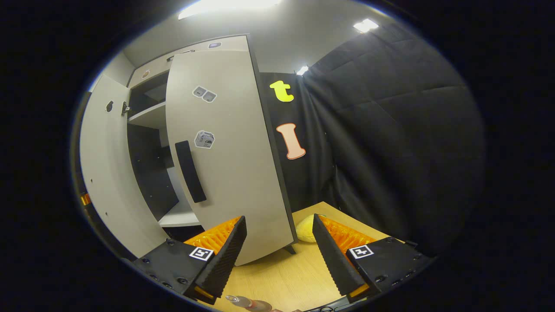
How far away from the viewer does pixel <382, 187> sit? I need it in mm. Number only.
700
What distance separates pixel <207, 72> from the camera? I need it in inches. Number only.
10
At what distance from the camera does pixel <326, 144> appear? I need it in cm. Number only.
113
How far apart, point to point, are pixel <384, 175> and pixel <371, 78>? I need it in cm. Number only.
69
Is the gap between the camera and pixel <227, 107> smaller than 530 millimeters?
Yep.
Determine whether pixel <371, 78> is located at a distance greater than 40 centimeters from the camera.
Yep.
